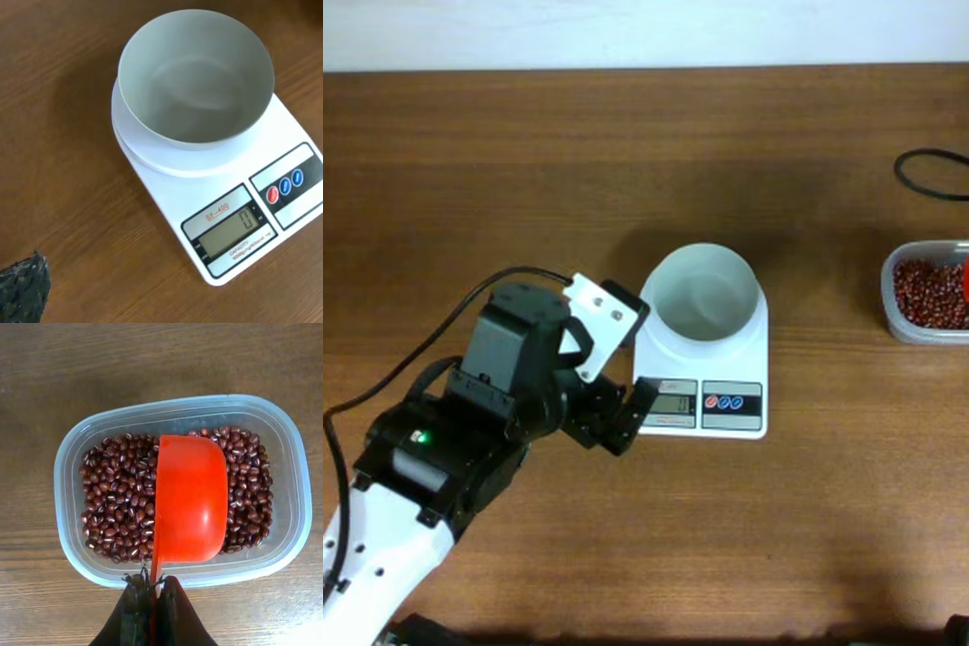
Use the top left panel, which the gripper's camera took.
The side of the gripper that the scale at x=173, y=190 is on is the left.
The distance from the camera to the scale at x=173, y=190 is two hundred seventy-eight millimetres.
